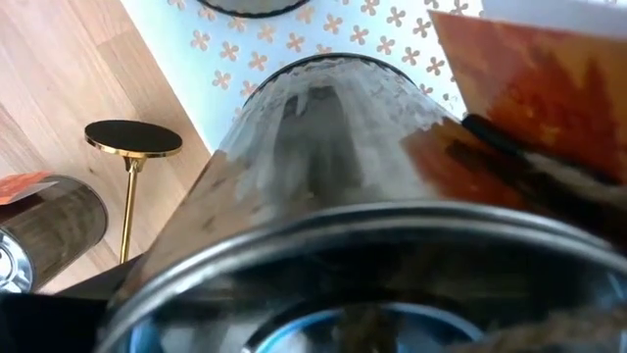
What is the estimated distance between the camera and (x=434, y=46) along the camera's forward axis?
12.8 cm

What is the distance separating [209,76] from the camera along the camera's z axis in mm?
124

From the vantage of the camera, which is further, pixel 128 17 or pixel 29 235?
pixel 128 17

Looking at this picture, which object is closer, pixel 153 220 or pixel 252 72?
pixel 252 72

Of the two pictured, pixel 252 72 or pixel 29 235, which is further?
pixel 29 235

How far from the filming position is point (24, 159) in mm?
276

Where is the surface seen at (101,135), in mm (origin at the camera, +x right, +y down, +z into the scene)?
(-150, -28, 225)

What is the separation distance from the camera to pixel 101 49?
25.6 cm

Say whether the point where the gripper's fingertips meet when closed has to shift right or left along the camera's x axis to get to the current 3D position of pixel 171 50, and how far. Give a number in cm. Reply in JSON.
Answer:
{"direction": "left", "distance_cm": 6.4}

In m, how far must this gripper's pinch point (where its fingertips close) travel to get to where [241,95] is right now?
0.066

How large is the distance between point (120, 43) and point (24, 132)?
0.116 metres

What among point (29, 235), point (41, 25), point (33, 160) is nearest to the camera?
point (29, 235)

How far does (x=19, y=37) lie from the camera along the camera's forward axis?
9.84 inches

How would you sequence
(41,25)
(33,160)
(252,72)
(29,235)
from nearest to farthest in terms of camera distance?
(252,72)
(29,235)
(41,25)
(33,160)

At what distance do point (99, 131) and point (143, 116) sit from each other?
0.048 meters

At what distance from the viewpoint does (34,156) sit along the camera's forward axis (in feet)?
0.905

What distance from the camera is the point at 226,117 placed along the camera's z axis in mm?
129

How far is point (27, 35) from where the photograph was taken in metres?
0.250

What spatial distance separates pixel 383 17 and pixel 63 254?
27.5 centimetres

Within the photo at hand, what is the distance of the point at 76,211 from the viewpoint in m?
0.259

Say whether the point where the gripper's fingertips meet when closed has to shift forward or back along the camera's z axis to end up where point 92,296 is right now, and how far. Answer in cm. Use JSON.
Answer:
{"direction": "back", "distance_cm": 5.3}

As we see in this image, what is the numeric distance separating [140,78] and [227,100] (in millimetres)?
183

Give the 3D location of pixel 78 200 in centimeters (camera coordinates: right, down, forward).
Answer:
(-19.7, 2.1, 26.7)

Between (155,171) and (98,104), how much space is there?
71 millimetres

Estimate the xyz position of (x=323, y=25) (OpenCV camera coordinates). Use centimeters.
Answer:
(0.5, -5.9, 12.4)

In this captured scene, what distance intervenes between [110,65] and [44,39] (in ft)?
0.166

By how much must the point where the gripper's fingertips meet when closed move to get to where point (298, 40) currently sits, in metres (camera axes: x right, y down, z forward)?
(-0.016, -0.071, 0.015)
